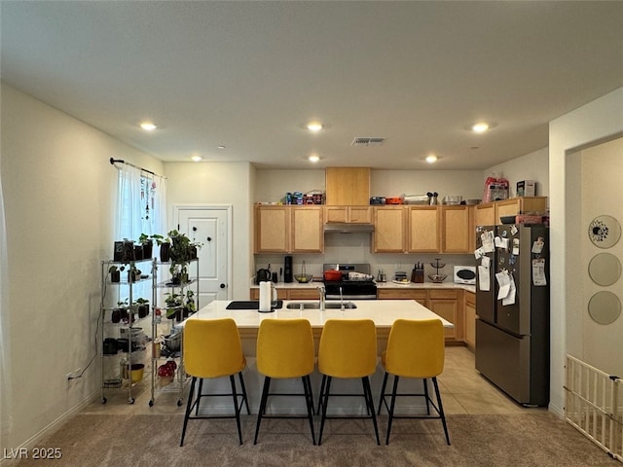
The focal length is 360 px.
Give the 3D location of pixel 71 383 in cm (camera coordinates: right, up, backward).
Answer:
(-214, -134, -317)

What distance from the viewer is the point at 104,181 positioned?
144 inches

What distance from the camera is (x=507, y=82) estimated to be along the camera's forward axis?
2.44 meters

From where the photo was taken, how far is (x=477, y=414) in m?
3.23

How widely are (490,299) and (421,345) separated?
1641mm

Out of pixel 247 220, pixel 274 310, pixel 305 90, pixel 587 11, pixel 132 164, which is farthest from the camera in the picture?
pixel 247 220

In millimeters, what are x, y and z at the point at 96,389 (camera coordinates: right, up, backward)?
(-2145, -1562, -3561)

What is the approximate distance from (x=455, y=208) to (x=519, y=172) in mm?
1018

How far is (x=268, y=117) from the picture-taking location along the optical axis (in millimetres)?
3180

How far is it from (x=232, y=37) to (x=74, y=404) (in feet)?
11.1

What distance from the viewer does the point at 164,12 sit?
1688mm

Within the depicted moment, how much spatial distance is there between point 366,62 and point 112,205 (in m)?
3.02

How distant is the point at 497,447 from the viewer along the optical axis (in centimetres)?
273

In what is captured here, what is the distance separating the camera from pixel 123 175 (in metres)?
3.87

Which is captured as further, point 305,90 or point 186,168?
point 186,168

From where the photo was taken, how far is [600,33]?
1.87 m

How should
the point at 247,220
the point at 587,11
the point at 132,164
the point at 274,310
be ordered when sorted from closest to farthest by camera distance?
the point at 587,11 → the point at 274,310 → the point at 132,164 → the point at 247,220

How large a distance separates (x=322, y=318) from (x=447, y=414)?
1473 mm

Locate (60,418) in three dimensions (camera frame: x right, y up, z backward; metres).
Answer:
(-2.13, -1.58, -3.03)

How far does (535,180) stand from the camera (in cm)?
446

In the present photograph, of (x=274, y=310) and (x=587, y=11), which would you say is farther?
(x=274, y=310)

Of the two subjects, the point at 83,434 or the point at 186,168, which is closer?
the point at 83,434

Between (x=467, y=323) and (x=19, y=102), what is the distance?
5.50m
